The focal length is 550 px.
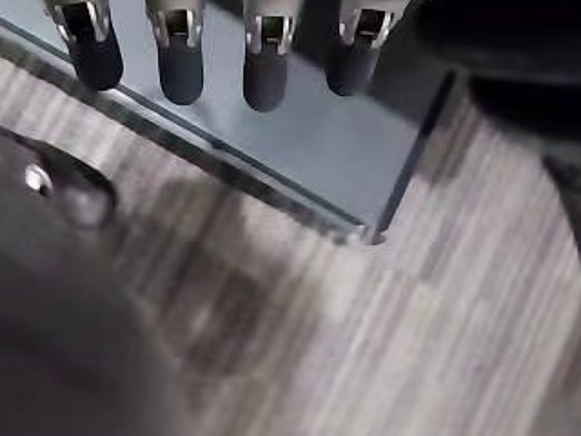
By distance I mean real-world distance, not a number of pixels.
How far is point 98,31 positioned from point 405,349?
1.826 ft

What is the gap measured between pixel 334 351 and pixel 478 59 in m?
0.55

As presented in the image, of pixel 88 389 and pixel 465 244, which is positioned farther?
pixel 465 244

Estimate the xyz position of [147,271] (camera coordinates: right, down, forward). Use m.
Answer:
(-0.145, 0.054, 0.551)

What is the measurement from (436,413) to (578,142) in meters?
0.62

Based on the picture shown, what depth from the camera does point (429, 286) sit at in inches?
25.05

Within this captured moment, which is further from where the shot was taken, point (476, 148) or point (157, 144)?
point (476, 148)

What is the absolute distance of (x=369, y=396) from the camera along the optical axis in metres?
0.61

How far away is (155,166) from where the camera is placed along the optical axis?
0.56 metres

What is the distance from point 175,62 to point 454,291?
551 millimetres

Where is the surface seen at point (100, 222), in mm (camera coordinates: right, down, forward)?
(-190, 4, 538)

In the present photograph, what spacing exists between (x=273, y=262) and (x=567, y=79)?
522 millimetres

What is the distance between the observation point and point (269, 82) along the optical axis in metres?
0.16

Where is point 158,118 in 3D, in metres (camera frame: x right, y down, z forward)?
(-0.102, -0.077, 0.423)

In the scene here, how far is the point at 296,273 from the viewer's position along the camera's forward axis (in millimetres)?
594

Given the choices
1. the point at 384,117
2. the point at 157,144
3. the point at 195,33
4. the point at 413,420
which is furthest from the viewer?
the point at 413,420

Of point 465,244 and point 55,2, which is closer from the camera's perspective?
point 55,2

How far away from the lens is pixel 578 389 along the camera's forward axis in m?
0.69

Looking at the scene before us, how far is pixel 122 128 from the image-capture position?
550 millimetres

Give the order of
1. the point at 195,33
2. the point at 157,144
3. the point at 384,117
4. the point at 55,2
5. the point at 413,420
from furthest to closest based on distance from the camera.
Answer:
the point at 413,420 → the point at 157,144 → the point at 384,117 → the point at 195,33 → the point at 55,2

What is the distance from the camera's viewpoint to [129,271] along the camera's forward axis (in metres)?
0.55

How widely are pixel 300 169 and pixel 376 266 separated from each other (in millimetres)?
214

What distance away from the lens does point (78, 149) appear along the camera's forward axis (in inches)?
21.19
